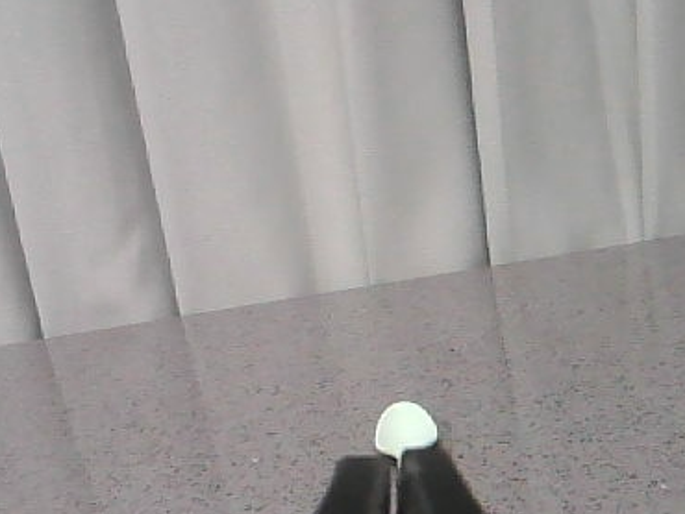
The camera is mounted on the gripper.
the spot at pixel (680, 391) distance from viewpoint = 47 cm
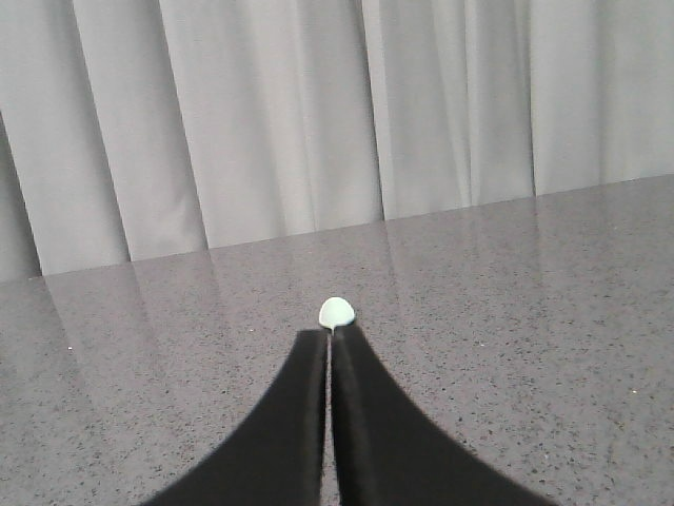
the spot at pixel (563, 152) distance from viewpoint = 77 cm
